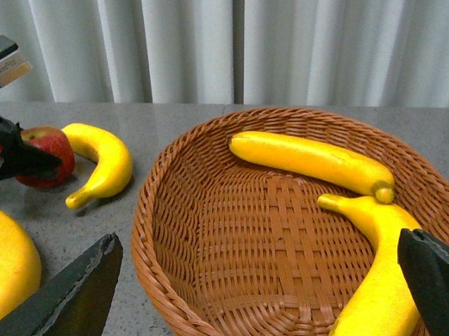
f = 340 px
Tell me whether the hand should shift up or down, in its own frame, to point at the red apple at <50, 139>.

Down.

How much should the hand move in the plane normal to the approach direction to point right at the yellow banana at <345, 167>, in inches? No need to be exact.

Right: 4 inches, down: 4 inches.

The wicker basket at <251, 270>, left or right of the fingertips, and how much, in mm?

Right: 15 millimetres.

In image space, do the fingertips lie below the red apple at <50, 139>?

Yes.

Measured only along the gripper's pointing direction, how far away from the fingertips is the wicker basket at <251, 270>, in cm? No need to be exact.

About 12 centimetres.

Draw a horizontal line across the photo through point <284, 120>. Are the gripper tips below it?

Yes.

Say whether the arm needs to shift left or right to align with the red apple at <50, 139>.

Left.

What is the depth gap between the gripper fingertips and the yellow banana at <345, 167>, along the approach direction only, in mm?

About 216 millimetres.

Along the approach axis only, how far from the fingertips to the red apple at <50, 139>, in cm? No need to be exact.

About 26 centimetres.

